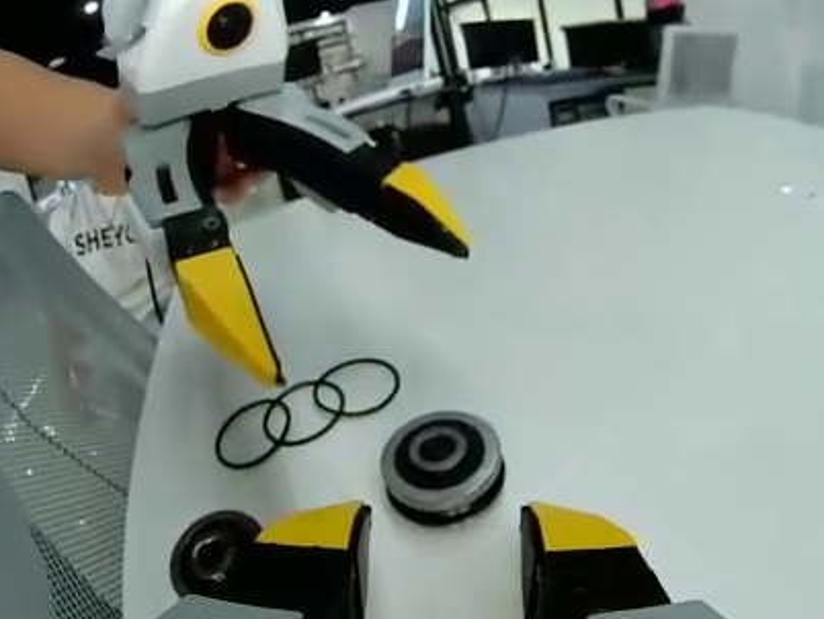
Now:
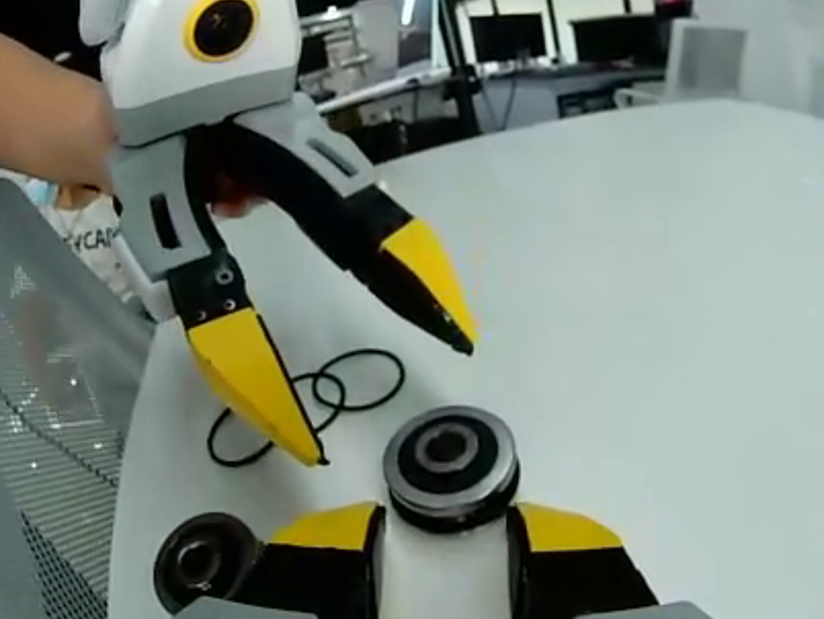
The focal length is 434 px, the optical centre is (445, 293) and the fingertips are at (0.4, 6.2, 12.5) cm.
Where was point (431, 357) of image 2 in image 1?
[426, 362]
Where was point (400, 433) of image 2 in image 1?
[396, 435]
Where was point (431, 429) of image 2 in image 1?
[424, 432]
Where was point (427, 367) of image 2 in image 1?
[421, 373]
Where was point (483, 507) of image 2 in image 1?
[471, 502]
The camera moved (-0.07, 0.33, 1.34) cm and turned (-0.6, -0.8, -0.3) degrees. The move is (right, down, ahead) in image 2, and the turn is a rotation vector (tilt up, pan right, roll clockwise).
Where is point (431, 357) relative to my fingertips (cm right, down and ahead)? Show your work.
Match in image 1: (426, 362)
Lens distortion: small
Corrected for the turn = (426, 362) rotated by (0.6, 0.8, 0.3) degrees = (432, 357)
Shift in x = 432 - 431 = 1 px, too small to triangulate
Estimated depth: about 20.0 cm
Right of the camera = (x - centre x) * depth / focal length = (431 - 445) * 20.0 / 434 = -0.6 cm
Down from the camera = (y - centre y) * depth / focal length = (357 - 293) * 20.0 / 434 = 2.9 cm
Offset = (right, down, depth) - fingertips = (-0.6, 2.9, 20.0) - (0.4, 6.2, 12.5) = (-1.0, -3.3, 7.5) cm
Between the fingers? no
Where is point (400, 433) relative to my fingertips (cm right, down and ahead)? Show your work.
Match in image 1: (396, 435)
Lens distortion: small
Corrected for the turn = (396, 435) rotated by (0.6, 0.8, 0.3) degrees = (402, 430)
Shift in y = 430 - 433 = -3 px, too small to triangulate
Estimated depth: about 13.8 cm
Right of the camera: about -1.5 cm
Down from the camera: about 4.6 cm
Offset = (right, down, depth) - fingertips = (-1.5, 4.6, 13.8) - (0.4, 6.2, 12.5) = (-1.9, -1.6, 1.3) cm
Between the fingers? maybe
